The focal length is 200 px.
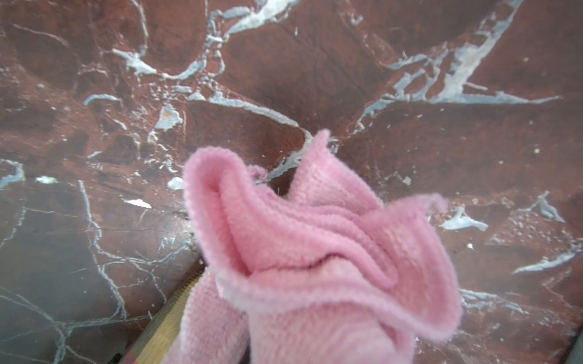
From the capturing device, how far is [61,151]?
0.108m

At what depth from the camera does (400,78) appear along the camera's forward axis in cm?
9.4

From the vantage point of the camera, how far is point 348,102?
0.098 m

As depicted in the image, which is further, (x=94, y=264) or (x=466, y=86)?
(x=94, y=264)

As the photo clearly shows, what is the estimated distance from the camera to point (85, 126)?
10.3 cm

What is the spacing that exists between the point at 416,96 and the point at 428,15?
3.0 centimetres

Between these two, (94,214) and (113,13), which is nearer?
(113,13)

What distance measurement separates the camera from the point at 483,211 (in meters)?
0.113

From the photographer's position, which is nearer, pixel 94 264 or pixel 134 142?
pixel 134 142

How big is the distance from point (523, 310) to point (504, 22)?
16.1cm

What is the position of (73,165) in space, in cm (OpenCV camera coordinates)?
(-11.5, -0.7, 11.0)

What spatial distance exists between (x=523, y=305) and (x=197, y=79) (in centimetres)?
23.1

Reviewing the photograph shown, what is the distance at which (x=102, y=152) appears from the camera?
107 mm

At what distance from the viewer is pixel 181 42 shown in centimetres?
9.2

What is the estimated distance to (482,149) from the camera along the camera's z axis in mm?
103

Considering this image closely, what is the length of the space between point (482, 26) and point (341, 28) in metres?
0.060

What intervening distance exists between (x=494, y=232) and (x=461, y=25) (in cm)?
10.4

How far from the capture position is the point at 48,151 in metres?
0.108

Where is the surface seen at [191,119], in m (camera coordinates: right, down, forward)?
(-0.047, -0.028, 0.101)

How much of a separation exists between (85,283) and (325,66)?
0.623ft

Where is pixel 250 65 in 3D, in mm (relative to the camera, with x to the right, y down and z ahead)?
(-17, -49, 94)
